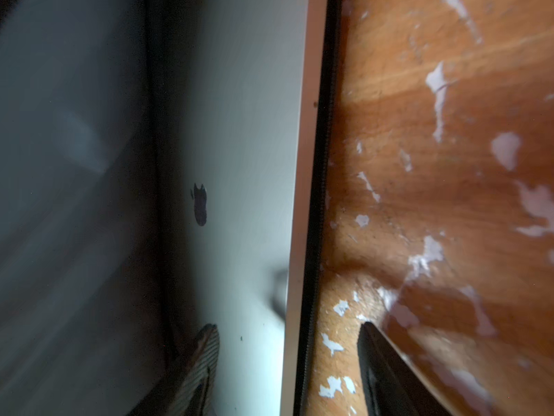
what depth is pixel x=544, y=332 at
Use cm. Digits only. 5.9
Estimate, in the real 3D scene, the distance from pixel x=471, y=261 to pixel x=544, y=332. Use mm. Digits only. 22
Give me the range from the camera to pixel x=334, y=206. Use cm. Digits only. 11.2
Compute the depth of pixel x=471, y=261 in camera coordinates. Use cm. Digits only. 7.1
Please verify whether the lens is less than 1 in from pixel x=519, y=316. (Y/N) N
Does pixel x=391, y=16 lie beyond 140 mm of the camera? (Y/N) N
